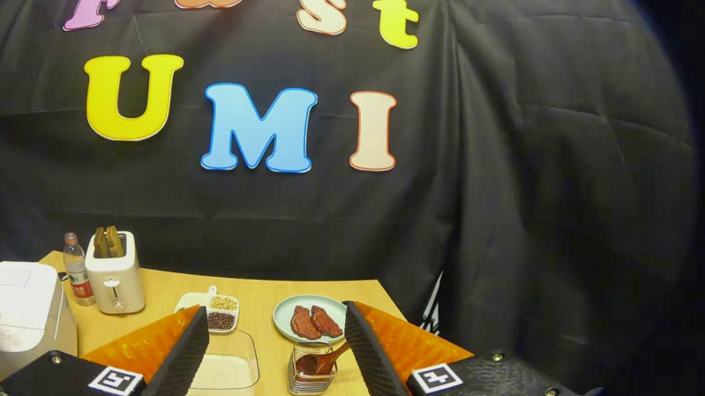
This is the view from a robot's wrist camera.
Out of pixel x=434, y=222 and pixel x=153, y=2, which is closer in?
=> Pretty sure it's pixel x=153, y=2.
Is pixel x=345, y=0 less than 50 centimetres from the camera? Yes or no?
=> no
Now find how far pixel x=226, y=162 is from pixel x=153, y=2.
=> Roughly 67 centimetres in a straight line.
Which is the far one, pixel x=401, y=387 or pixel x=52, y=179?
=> Pixel x=52, y=179 is the farther one.
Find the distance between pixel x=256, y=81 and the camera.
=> 76 centimetres.
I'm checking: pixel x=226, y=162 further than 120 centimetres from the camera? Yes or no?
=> no
